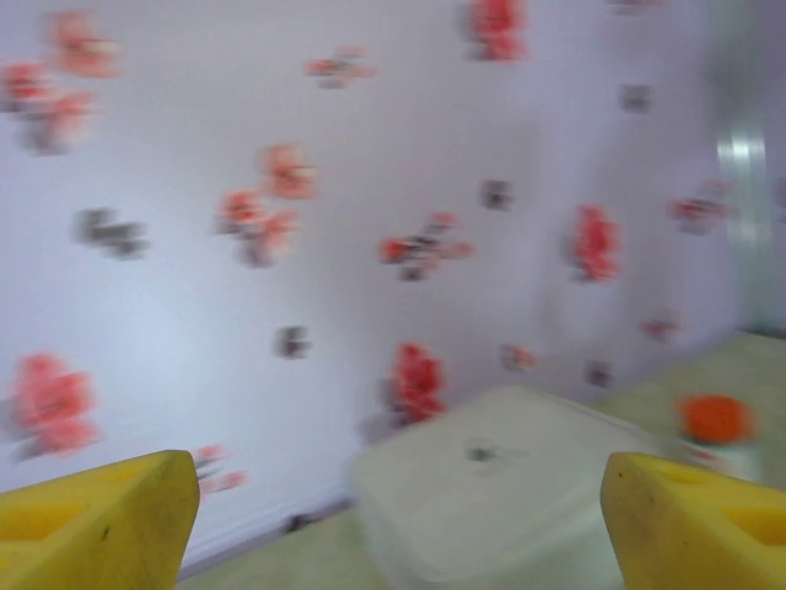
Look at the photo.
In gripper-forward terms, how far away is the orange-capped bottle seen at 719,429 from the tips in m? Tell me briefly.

The orange-capped bottle seen at 719,429 is 0.237 m ahead.

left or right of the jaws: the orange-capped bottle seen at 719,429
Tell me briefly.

Right, no doubt.

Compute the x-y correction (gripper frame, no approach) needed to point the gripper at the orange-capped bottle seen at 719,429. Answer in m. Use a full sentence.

It's 0.273 m to the right and 0.227 m down in the gripper's frame.

